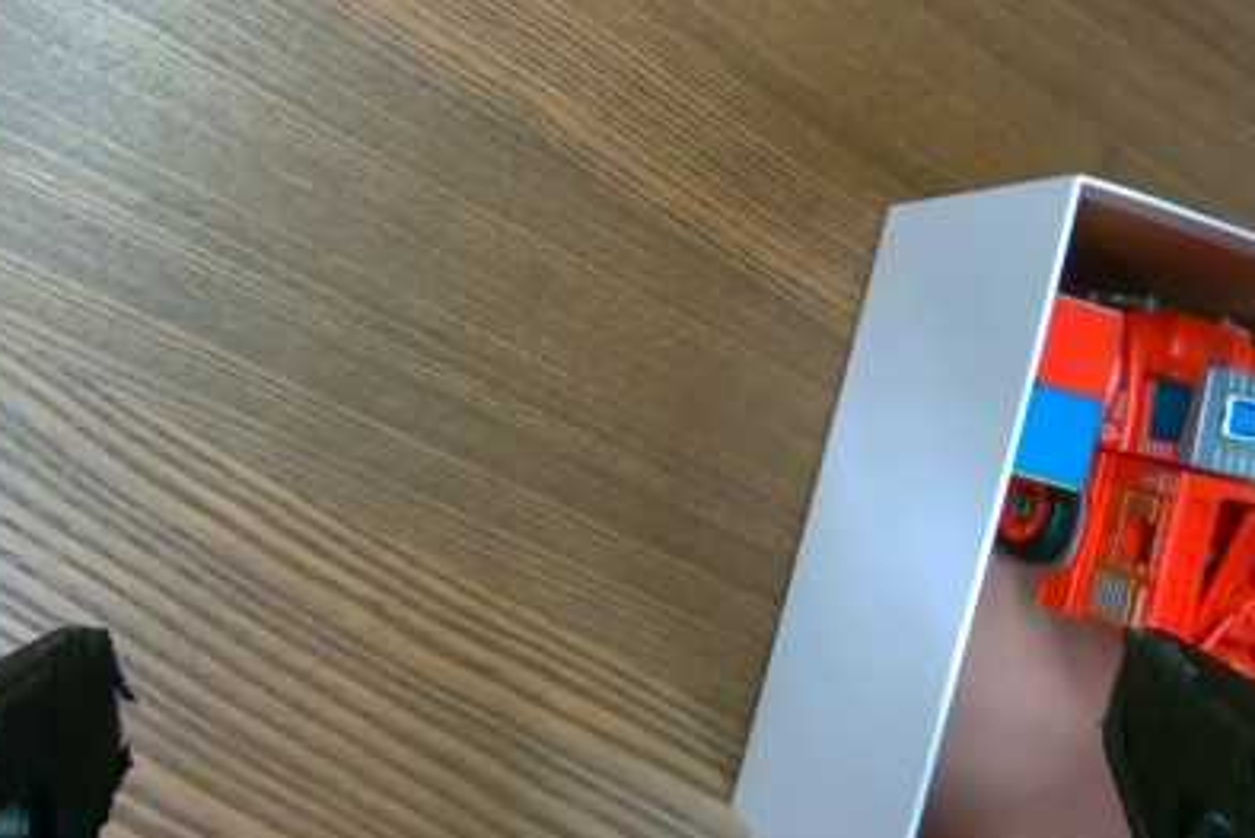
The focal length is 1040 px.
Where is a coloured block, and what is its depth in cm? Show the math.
Pixel: (1059, 425)
Endpoints: (1048, 483), (1069, 396)
Size in the image = sqrt((1069 - 1048)**2 + (483 - 396)**2) = 89 px
Physical size ~ 2.3 cm
Distance = focal length * physical size / size in the image = 1040 * 2.3 / 89 = 26.9 cm
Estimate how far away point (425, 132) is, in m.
0.289
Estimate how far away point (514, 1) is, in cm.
29.4
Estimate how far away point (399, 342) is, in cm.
28.9
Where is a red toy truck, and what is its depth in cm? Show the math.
Pixel: (1167, 489)
Endpoints: (1122, 626), (1215, 321)
Size in the image = sqrt((1215 - 1122)**2 + (626 - 321)**2) = 319 px
Physical size ~ 8.4 cm
Distance = focal length * physical size / size in the image = 1040 * 8.4 / 319 = 27.4 cm
